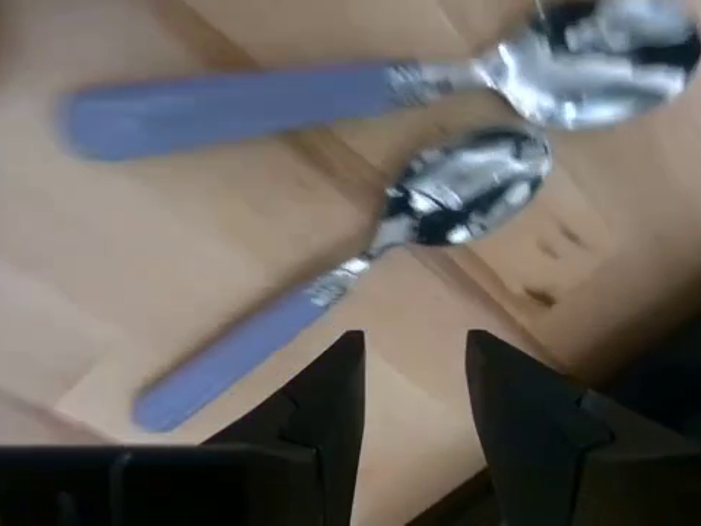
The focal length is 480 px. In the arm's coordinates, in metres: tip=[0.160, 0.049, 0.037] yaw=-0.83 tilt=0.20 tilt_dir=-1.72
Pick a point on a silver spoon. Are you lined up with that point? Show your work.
Silver spoon: at (596, 60)
Where the gripper would land: (391, 250)
Gap right in the image ≈ 0.056 m
Gap up in the image ≈ 0.055 m
Image right, in the arm's axes = (cos(yaw), sin(yaw)) = (cos(-0.83), sin(-0.83)) = (0.675, -0.738)
Image up, in the arm's axes = (-sin(yaw), cos(yaw)) = (0.738, 0.675)
Move = gap right * image right + gap up * image up = 0.056 * (0.675, -0.738) + 0.055 * (0.738, 0.675) = (0.078, -0.004) m
New position = tip + move = (0.160, 0.049) + (0.078, -0.004) = (0.238, 0.045) m
Length of the move = sqrt(0.078^2 + (-0.004)^2) = 0.078 m
Lined up (within 0.02 m)? 0.078 >= 0.02, so no
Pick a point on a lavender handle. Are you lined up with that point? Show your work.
Lavender handle: at (129, 122)
Where the gripper would land: (391, 250)
Gap right in the image ≈ -0.068 m
Gap up in the image ≈ 0.043 m
Image right, in the arm's axes = (cos(yaw), sin(yaw)) = (cos(-0.83), sin(-0.83)) = (0.675, -0.738)
Image up, in the arm's axes = (-sin(yaw), cos(yaw)) = (0.738, 0.675)
Move = gap right * image right + gap up * image up = -0.068 * (0.675, -0.738) + 0.043 * (0.738, 0.675) = (-0.014, 0.079) m
New position = tip + move = (0.160, 0.049) + (-0.014, 0.079) = (0.146, 0.128) m
Length of the move = sqrt((-0.014)^2 + 0.079^2) = 0.080 m
Lined up (within 0.02 m)? 0.080 >= 0.02, so no
